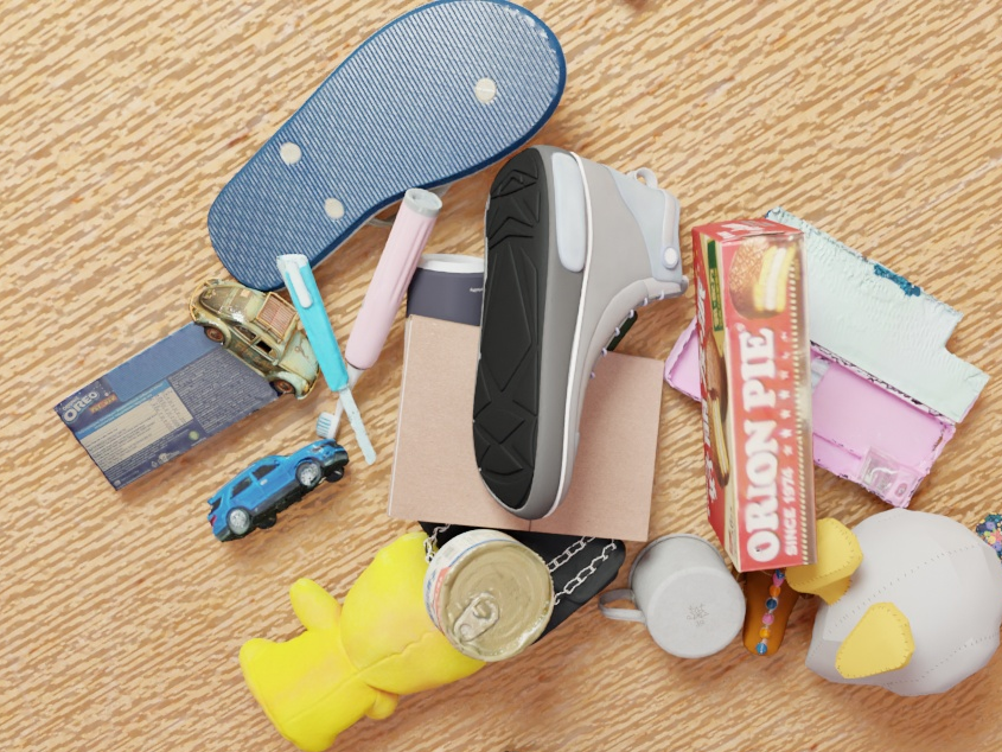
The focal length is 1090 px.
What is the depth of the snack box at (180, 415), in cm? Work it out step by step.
Edges: (83, 448), (237, 357)
True span across the view: about 13.6 cm
Span in pixels = sqrt((237 - 83)^2 + (448 - 357)^2) = 179 px
Distance = focal length * true span / span in pixels = 1090 * 13.6 / 179 = 82.8 cm
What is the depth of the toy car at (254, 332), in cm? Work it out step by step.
Edges: (203, 284), (319, 374)
True span across the view: about 10.7 cm
Span in pixels = sqrt((319 - 203)^2 + (374 - 284)^2) = 147 px
Distance = focal length * true span / span in pixels = 1090 * 10.7 / 147 = 79.3 cm
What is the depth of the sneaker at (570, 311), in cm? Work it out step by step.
Edges: (554, 146), (531, 521)
True span across the view: about 26.7 cm
Span in pixels = sqrt((554 - 531)^2 + (521 - 146)^2) = 376 px
Distance = focal length * true span / span in pixels = 1090 * 26.7 / 376 = 77.4 cm
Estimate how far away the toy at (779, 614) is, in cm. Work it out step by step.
Edges: (768, 571), (768, 654)
True span across the view: about 6.7 cm
Span in pixels = 654 - 571 = 83 px
Distance = focal length * true span / span in pixels = 1090 * 6.7 / 83 = 88.0 cm
